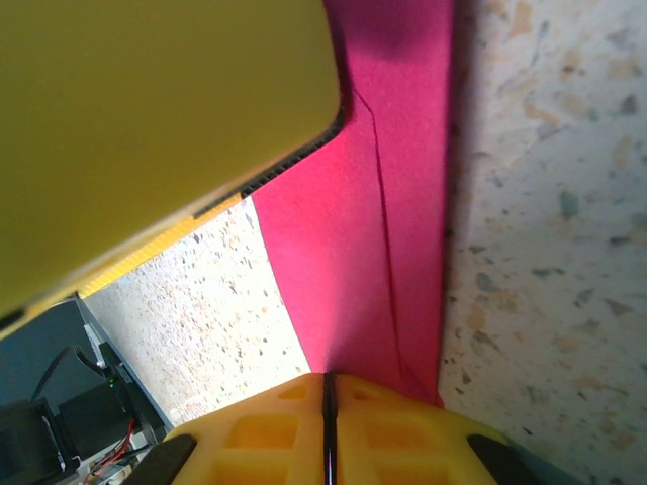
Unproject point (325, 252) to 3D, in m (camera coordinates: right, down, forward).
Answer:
(0.000, 0.001, 0.081)

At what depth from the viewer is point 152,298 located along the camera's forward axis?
222mm

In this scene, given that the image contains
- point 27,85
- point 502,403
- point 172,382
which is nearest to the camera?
point 27,85

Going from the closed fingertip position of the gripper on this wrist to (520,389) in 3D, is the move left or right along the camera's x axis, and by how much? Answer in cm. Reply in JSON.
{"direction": "right", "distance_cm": 2.7}

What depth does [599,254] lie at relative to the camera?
4.4 centimetres

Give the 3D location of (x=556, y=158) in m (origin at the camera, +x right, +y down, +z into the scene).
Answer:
(0.026, -0.010, 0.044)

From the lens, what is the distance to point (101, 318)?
0.470 metres

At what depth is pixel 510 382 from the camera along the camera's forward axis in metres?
0.058

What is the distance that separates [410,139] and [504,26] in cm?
1.7

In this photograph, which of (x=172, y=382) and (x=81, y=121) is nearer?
(x=81, y=121)

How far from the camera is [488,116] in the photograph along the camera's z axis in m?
0.048

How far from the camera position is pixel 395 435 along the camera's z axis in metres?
0.070

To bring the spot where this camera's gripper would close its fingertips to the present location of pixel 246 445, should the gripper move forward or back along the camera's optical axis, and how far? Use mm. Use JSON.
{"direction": "back", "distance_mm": 23}

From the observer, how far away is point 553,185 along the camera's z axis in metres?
0.045

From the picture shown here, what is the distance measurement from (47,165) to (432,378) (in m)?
0.064

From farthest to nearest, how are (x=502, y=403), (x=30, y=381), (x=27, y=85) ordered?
(x=30, y=381), (x=502, y=403), (x=27, y=85)

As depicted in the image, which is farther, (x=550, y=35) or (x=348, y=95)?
(x=348, y=95)

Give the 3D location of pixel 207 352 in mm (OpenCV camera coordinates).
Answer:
(-51, 46, 173)

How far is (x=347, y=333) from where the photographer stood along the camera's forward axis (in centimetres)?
8.5

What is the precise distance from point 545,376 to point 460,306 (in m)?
0.015

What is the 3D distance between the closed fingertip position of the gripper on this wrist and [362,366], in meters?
0.014

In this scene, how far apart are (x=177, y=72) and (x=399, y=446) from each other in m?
0.066

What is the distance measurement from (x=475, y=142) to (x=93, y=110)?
0.139 ft

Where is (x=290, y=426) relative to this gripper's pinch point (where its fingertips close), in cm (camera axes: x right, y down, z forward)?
(-0.7, -0.3, -2.4)

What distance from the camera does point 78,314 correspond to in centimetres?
67.8

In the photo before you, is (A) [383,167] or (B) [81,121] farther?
(A) [383,167]
